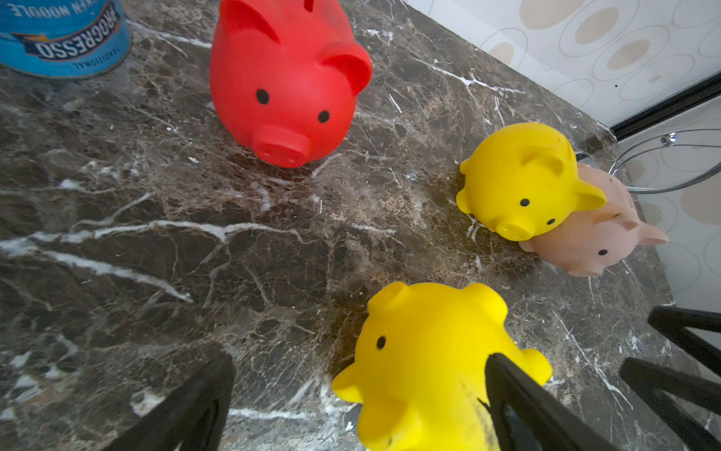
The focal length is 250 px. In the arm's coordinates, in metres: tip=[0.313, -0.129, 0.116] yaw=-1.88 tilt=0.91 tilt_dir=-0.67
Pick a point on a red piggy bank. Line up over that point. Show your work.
Red piggy bank: pixel (285, 78)
Where the gripper would land: (296, 348)
Offset right in the image ≈ -0.037 m
Offset up in the image ≈ 0.135 m
Image right, in the arm's axes = (cos(yaw), sin(yaw)) = (cos(-1.88), sin(-1.88)) = (-0.304, -0.953)
Image up, in the arm's axes = (-sin(yaw), cos(yaw)) = (0.953, -0.304)
Move = offset right × image right + offset up × image up = -0.037 × (-0.304, -0.953) + 0.135 × (0.953, -0.304) = (0.140, -0.006) m
Target = tip + move = (0.313, -0.129) + (0.140, -0.006) = (0.453, -0.135) m
Length of the move = √(0.140² + (-0.006)²) = 0.140 m
Already lined up (within 0.02 m)? 0.140 ≥ 0.02, so no
